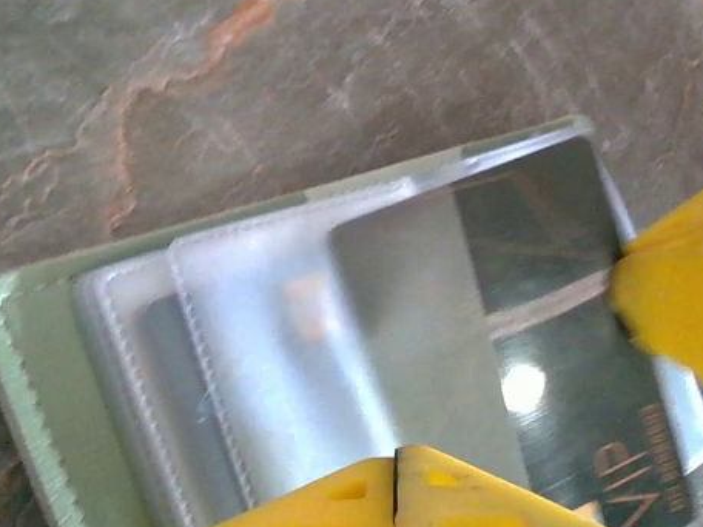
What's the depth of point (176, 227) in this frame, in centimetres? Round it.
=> 11 cm
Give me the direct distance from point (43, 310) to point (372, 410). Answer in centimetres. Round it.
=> 5 cm
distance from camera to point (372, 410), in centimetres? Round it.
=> 10 cm
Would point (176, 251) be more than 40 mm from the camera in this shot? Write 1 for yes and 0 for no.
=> 1
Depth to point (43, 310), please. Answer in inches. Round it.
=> 4 in
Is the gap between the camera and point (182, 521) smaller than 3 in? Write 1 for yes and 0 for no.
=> 0
